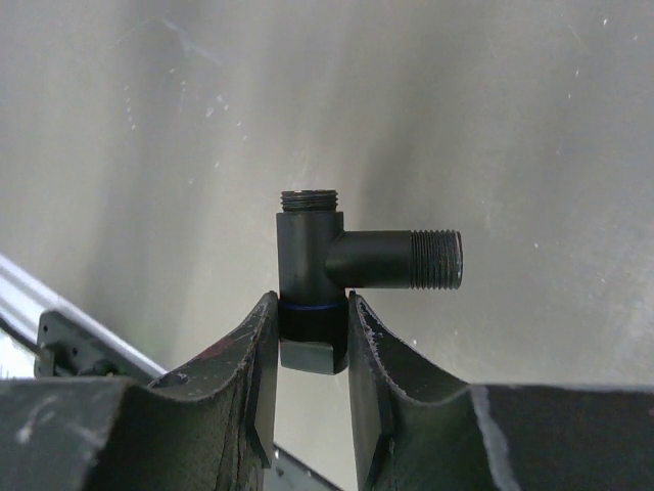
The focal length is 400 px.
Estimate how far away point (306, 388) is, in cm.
23.1
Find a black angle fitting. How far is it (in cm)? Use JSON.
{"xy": [325, 260], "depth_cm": 13.2}
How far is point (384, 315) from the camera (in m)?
0.204
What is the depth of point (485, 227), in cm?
17.8
